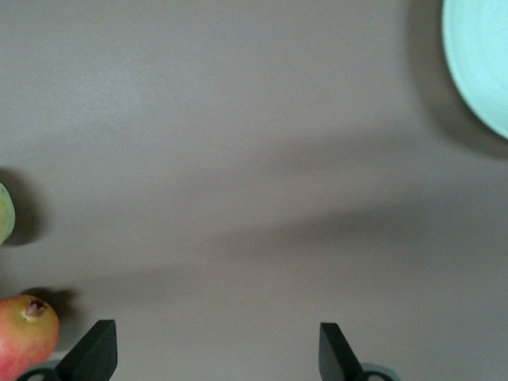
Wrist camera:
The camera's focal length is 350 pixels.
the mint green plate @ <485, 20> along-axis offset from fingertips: 128 millimeters
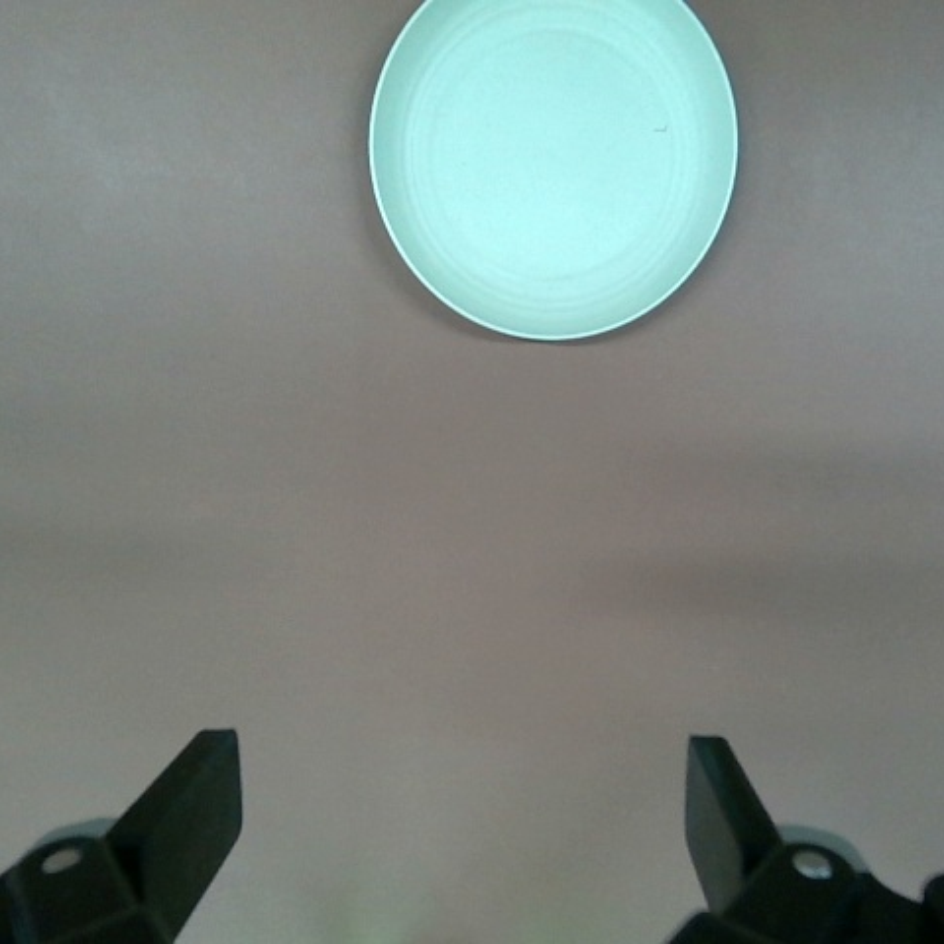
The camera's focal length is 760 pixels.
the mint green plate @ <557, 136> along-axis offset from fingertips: 349 millimeters
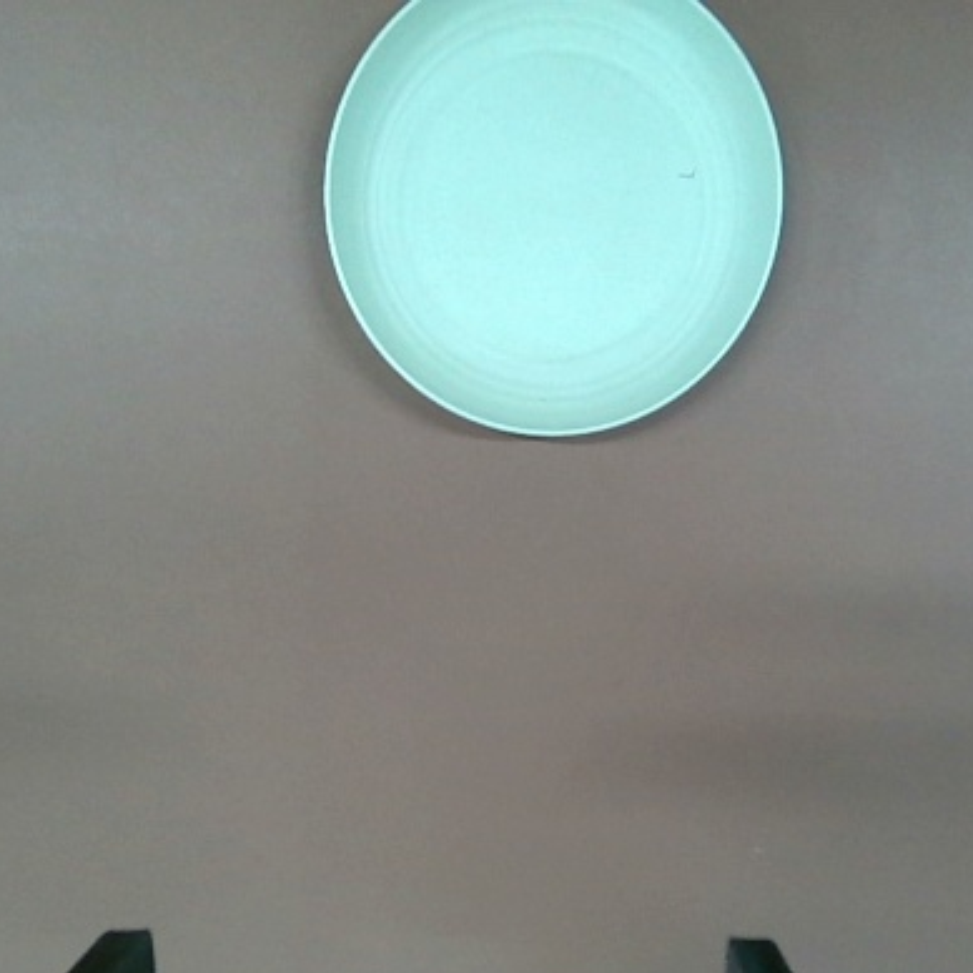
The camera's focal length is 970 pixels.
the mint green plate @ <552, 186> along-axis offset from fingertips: 361 millimeters
